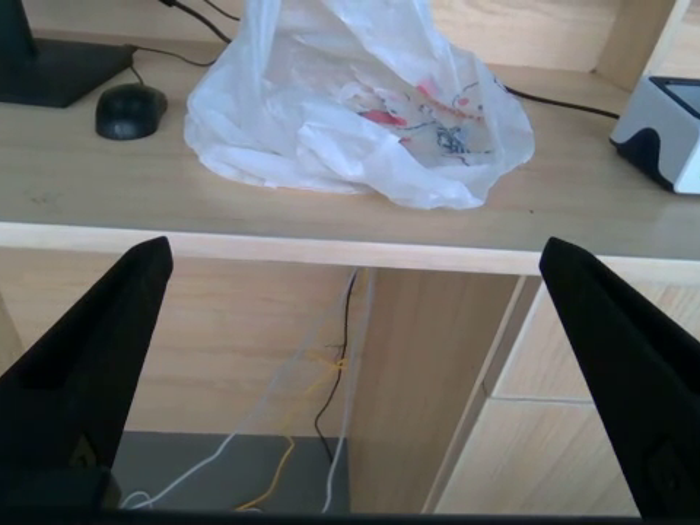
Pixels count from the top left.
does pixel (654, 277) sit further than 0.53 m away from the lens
no
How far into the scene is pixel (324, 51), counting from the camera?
0.547 m
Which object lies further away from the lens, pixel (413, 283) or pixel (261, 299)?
pixel (261, 299)
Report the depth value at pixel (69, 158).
0.371 m
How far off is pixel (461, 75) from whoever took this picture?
0.505 m
